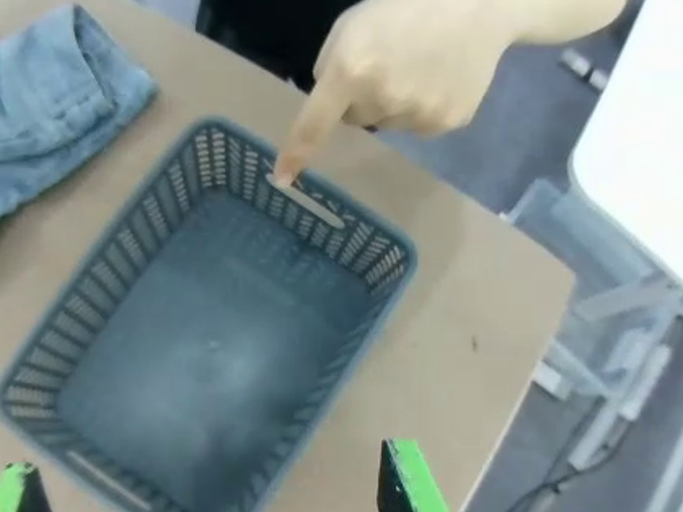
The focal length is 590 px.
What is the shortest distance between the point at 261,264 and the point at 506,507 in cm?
121.3

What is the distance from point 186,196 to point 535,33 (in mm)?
353

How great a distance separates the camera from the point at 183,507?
19.56 inches

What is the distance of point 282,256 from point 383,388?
0.16m

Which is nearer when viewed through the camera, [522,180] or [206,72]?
[206,72]

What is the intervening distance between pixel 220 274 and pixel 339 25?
0.34m

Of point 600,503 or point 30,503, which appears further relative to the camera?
point 600,503

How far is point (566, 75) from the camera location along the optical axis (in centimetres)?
185.1

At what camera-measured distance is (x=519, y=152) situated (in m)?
1.72

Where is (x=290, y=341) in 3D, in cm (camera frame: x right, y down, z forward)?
(-4.8, 8.1, 56.0)

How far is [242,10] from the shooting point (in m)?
0.72

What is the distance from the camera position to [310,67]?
2.552 feet

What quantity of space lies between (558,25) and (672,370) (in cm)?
164.0

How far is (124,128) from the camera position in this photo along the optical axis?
0.60m

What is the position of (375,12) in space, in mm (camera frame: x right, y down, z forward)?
(17, -119, 273)

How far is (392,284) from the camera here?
1.642ft

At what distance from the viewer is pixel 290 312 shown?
568mm

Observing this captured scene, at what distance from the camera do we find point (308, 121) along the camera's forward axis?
0.958 feet

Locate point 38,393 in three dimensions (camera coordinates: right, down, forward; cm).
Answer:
(-26.4, 11.5, 45.9)

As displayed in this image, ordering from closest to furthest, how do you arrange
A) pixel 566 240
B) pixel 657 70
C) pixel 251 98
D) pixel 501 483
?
pixel 251 98 < pixel 657 70 < pixel 501 483 < pixel 566 240

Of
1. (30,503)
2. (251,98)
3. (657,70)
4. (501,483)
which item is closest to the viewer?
(30,503)

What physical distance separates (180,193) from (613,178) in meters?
0.52

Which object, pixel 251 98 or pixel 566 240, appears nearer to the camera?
pixel 251 98
